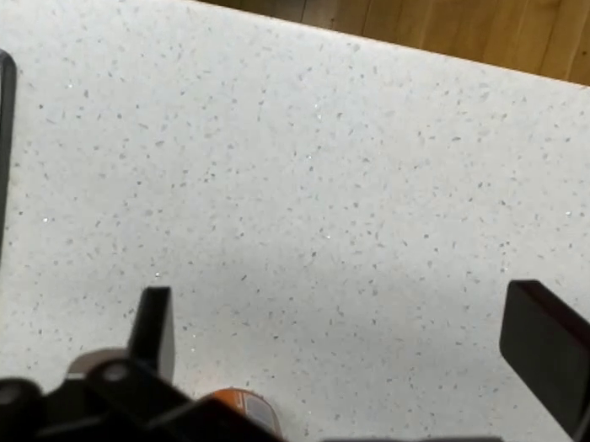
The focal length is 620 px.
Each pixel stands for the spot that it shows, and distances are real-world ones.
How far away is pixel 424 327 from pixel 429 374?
0.030m

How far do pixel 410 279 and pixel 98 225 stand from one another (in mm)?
184

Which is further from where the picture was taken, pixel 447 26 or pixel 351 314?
pixel 447 26

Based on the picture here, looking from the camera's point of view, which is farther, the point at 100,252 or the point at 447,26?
the point at 447,26

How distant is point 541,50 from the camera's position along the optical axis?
1191 mm

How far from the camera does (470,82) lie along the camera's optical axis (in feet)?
1.174

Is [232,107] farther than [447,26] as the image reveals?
No

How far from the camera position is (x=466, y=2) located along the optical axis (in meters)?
1.159

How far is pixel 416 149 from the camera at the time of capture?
1.183 ft

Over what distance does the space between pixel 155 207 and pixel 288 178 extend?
7.7cm

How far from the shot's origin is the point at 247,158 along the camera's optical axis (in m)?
0.348

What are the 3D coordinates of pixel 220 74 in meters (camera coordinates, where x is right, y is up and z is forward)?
(-0.041, 0.080, 0.337)

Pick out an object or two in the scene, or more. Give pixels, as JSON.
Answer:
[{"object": "can", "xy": [249, 404]}]

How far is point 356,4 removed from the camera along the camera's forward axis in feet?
3.727

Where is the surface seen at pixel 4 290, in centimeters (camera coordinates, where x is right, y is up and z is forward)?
(-16.5, -3.9, 33.4)

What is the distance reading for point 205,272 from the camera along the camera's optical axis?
353 mm

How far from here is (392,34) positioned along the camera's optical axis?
3.778 feet

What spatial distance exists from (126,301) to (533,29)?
1055 millimetres
